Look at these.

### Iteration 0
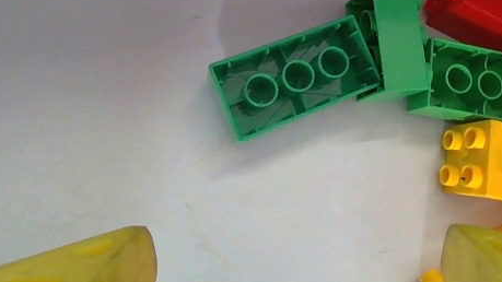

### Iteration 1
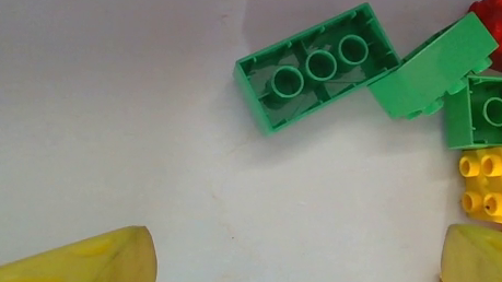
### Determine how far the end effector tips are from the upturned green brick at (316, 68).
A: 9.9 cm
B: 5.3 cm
A

